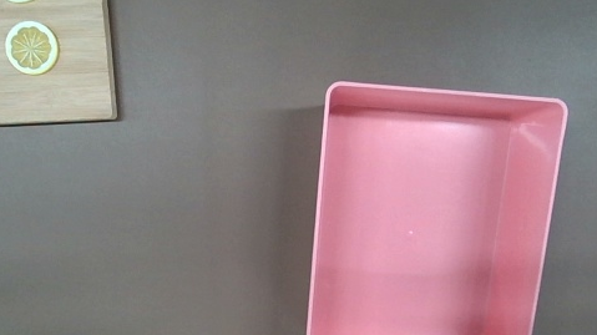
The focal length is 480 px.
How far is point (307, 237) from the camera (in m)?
0.60
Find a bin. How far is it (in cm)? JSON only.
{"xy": [435, 237], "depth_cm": 59.3}
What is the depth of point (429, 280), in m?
0.60
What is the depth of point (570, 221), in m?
0.59
